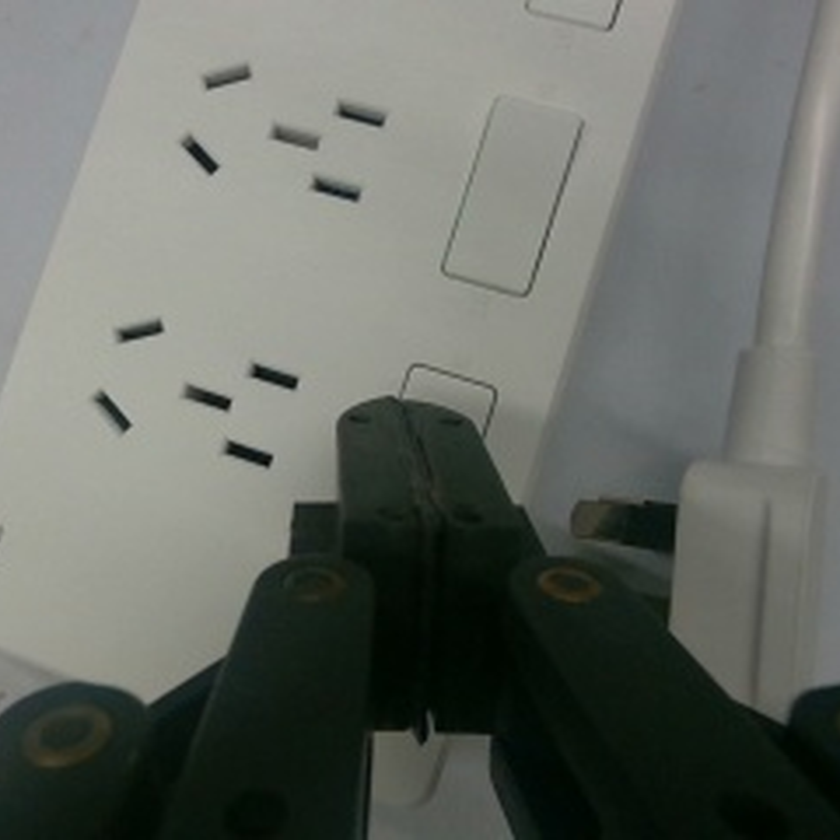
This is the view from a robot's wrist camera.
Looking at the gripper camera image, is the small switch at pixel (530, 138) narrower than 30 millimetres?
Yes.
Which horizontal direction does the small switch take toward the power strip in this image, right or left?
left
